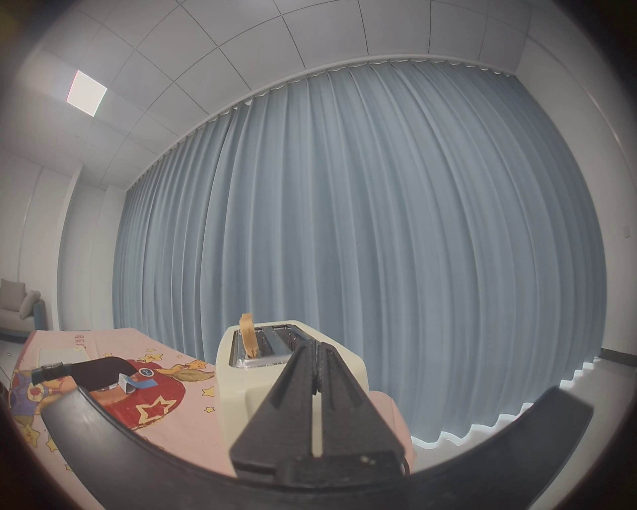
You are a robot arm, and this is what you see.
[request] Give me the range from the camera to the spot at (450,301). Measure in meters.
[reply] The depth is 0.663 meters.
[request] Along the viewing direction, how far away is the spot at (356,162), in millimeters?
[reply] About 910 millimeters from the camera.
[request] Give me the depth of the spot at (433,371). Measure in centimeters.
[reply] It's 63.8 centimeters away.
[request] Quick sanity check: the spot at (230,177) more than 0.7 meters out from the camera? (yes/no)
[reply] yes
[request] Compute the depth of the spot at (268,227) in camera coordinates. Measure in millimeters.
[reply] 989 millimeters, roughly.
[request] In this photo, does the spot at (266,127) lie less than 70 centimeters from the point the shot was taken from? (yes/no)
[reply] no
